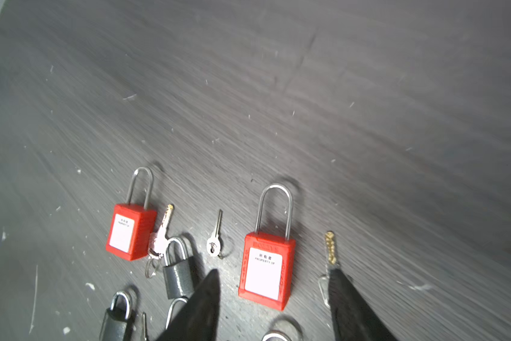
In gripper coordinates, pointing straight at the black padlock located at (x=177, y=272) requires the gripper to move down.
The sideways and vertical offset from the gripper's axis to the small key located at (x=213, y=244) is 6cm left and 7cm down.
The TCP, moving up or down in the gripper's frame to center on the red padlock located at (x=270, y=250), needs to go 4cm down.
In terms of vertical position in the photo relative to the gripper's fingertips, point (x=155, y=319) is further down.
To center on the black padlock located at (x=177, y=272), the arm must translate left.
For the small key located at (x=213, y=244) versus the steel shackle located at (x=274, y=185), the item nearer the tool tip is the steel shackle.
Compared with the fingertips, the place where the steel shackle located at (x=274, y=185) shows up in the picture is higher.
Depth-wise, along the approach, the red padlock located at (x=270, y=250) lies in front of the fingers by 5cm.
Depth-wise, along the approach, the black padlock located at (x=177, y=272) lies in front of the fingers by 7cm.
